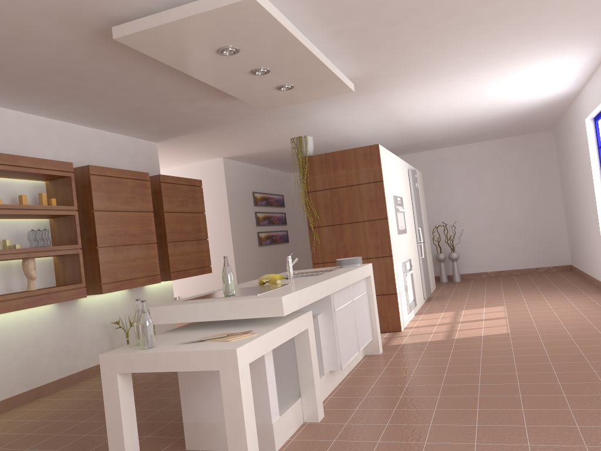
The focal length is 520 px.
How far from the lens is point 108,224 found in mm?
4958

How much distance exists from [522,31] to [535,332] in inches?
102

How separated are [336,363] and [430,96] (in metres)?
3.45

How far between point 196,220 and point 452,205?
5.35 meters

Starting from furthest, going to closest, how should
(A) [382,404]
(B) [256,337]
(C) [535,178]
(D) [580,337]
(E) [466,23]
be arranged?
1. (C) [535,178]
2. (D) [580,337]
3. (E) [466,23]
4. (A) [382,404]
5. (B) [256,337]

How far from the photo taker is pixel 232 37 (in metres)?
3.19

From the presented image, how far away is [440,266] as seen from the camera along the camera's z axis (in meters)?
9.62

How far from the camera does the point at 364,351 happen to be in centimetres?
461

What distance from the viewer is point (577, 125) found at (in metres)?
6.92

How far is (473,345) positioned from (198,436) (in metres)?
2.66

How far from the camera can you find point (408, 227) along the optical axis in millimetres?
6782

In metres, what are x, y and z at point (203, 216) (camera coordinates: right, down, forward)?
(-1.24, -0.12, 6.62)

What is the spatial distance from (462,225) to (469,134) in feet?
6.25

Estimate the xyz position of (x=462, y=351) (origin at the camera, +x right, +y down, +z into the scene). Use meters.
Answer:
(1.35, 1.05, 4.33)

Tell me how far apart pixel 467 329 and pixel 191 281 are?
15.2 ft

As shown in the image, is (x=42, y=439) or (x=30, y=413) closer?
(x=42, y=439)

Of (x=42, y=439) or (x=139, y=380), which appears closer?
(x=42, y=439)

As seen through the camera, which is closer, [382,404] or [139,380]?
[382,404]

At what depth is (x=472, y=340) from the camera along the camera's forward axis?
468 centimetres

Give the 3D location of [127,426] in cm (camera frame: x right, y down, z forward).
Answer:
(-82, 95, 247)

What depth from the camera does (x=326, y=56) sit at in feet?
13.5

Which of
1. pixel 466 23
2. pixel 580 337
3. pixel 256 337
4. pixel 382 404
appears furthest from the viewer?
pixel 580 337

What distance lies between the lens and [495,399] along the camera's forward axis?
310 centimetres
